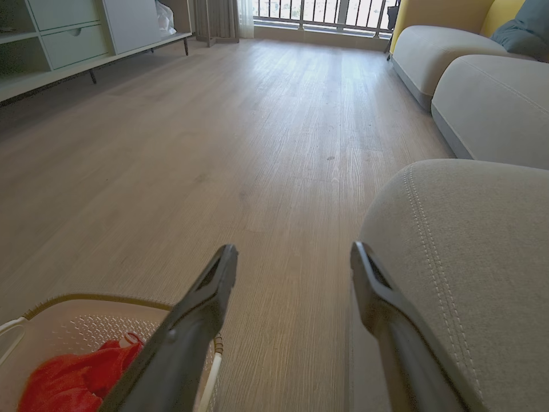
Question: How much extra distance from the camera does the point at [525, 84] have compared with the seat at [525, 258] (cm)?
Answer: 53

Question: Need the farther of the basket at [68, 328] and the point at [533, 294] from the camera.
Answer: basket at [68, 328]

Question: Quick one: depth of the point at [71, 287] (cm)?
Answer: 62

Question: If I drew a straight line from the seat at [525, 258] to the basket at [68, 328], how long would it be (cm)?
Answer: 56

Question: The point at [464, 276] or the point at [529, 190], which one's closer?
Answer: point at [464, 276]

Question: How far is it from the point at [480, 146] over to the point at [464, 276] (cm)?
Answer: 82

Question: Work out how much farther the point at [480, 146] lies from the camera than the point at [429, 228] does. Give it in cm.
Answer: 55

